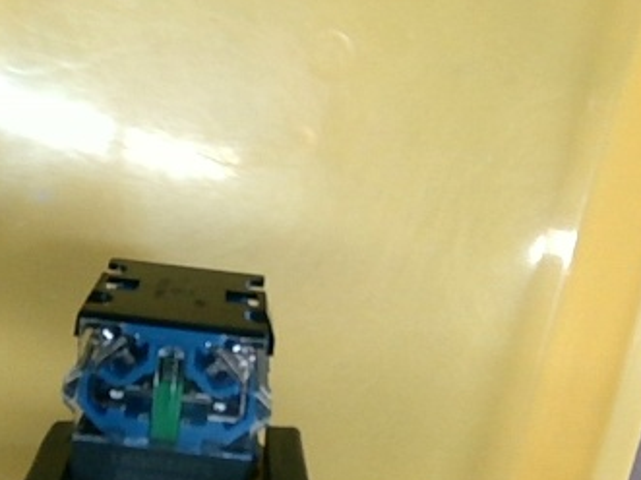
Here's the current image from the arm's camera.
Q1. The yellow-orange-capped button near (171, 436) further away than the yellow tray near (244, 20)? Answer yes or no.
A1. no

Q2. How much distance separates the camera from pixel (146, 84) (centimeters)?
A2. Approximately 22.6 cm.

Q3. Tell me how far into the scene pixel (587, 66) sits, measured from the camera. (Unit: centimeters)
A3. That's 28.2 cm.

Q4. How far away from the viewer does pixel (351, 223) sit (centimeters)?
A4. It's roughly 25.5 cm from the lens.

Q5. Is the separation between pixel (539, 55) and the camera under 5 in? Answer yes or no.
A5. no

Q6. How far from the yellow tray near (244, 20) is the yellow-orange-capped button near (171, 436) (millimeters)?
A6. Estimated: 147 mm.

